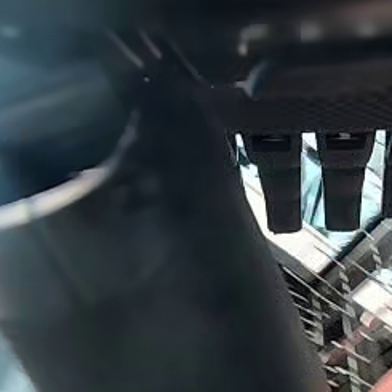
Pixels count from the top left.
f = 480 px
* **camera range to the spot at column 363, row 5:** 47 mm.
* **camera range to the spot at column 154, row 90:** 53 mm.
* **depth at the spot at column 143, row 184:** 51 mm.
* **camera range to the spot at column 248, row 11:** 50 mm.
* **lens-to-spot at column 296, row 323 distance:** 61 mm.
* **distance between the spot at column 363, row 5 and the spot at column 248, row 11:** 11 mm.
